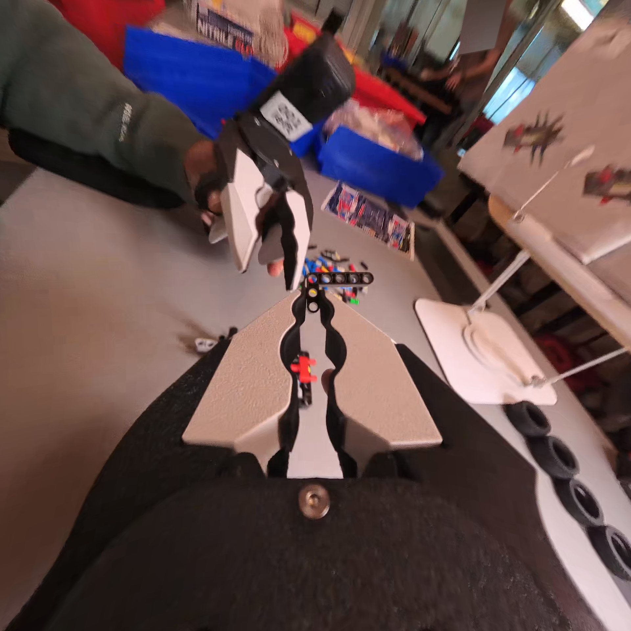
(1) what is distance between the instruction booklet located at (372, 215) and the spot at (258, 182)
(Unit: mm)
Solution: Approx. 400 mm.
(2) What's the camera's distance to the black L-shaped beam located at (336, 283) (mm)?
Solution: Approx. 152 mm.
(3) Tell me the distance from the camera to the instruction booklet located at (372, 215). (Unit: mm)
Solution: Approx. 560 mm.
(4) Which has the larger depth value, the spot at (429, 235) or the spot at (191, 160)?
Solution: The spot at (429, 235).
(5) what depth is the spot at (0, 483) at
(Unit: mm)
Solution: Approx. 144 mm.
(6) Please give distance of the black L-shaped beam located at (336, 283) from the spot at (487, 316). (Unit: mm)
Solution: Approx. 443 mm.
